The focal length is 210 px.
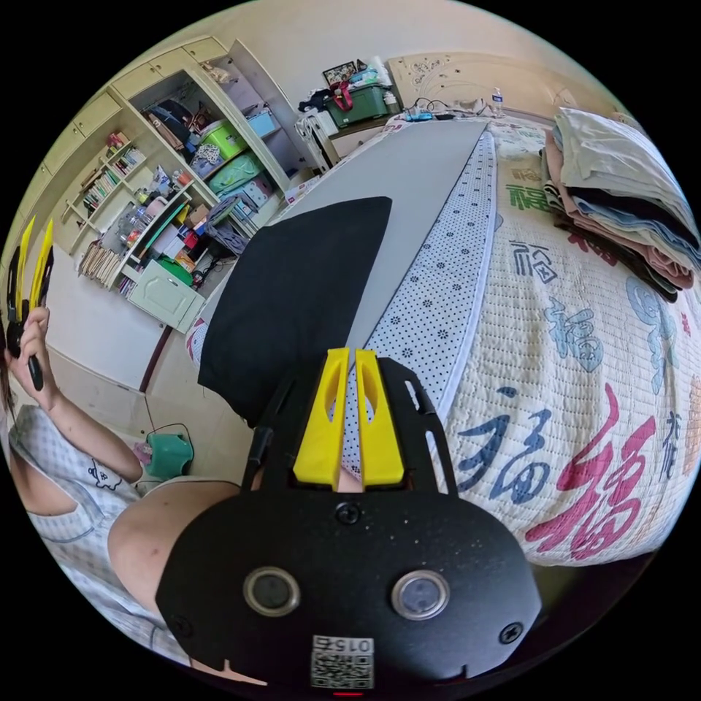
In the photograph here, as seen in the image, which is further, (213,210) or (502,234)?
(213,210)

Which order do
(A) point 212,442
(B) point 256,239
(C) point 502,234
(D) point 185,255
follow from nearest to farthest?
(C) point 502,234, (B) point 256,239, (A) point 212,442, (D) point 185,255

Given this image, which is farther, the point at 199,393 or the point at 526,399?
the point at 199,393

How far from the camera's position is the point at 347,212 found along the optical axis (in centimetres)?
34.1

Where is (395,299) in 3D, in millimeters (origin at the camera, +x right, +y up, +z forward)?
(55, 75, 253)

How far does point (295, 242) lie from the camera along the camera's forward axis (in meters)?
0.369

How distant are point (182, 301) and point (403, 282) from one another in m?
2.336

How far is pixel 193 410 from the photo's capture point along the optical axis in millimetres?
1301

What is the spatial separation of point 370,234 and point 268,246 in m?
0.256

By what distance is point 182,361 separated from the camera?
1632mm

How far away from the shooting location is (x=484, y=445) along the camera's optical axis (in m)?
0.161

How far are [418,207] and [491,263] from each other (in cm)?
19.1

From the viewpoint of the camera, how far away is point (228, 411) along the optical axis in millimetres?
1125

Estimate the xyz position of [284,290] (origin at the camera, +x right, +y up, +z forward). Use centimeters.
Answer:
(-11.0, 11.0, 31.7)

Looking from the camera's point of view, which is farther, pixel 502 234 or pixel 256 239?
pixel 256 239

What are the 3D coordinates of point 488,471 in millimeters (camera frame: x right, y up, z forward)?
(127, -105, 150)

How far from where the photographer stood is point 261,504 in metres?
0.045

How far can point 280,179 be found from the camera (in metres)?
1.818

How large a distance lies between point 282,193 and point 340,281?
2.781 m

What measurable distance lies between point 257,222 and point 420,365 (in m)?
2.627

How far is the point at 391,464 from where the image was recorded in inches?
2.46

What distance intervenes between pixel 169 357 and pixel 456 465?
272.7 cm

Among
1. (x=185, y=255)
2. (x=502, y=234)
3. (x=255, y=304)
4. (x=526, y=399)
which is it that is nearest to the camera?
(x=526, y=399)
